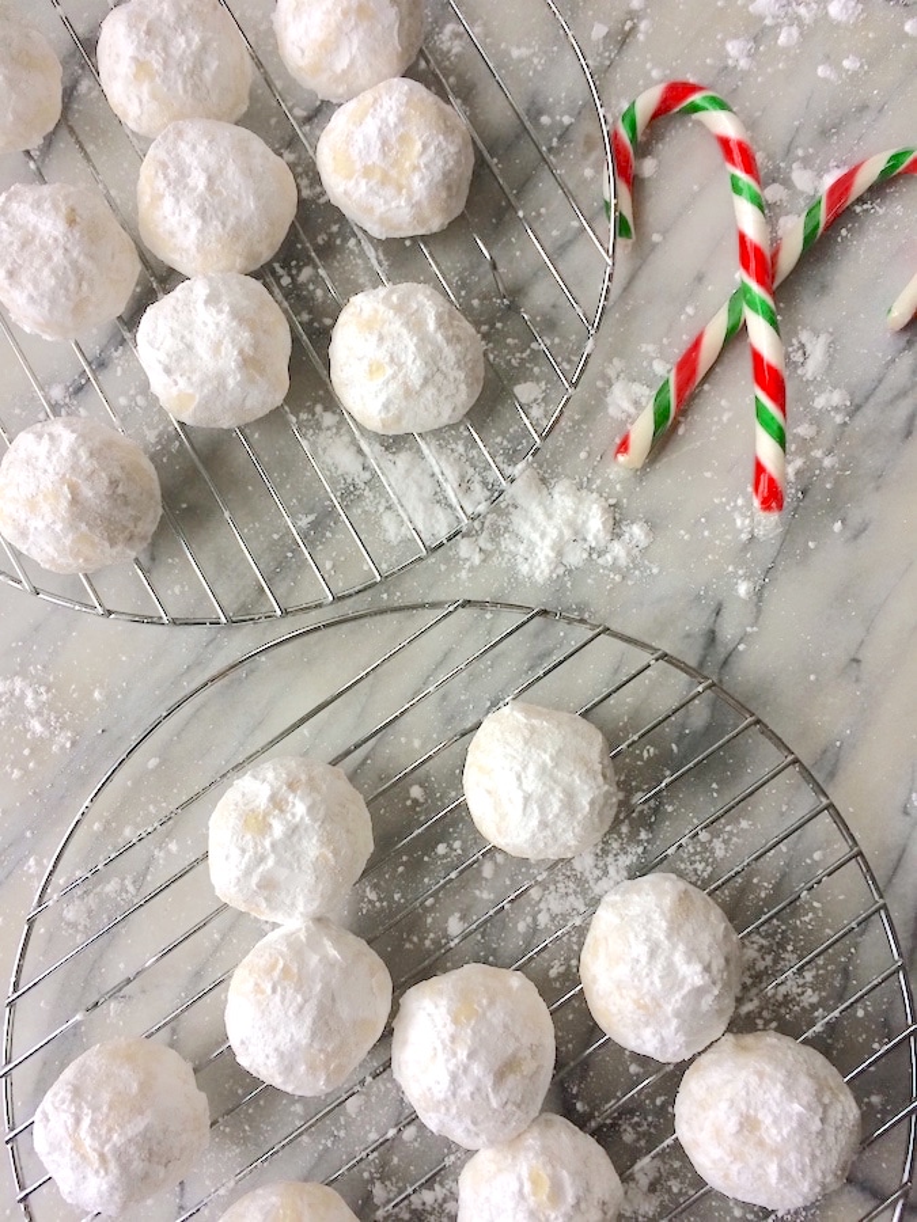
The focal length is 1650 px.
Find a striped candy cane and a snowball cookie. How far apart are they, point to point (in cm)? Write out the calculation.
Striped candy cane: at (747, 265), depth ≈ 43.6 cm
Snowball cookie: at (474, 1052), depth ≈ 40.4 cm
Gap in the image plane ≈ 21.2 cm
Depth gap = 43.6 - 40.4 = 3.2 cm
Straight-line distance = √(gap in the image plane² + depth gap²) = √(21.2² + 3.2²) = 21.4 cm
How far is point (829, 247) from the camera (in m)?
0.454
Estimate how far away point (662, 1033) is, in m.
0.406
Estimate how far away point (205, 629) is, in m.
0.454
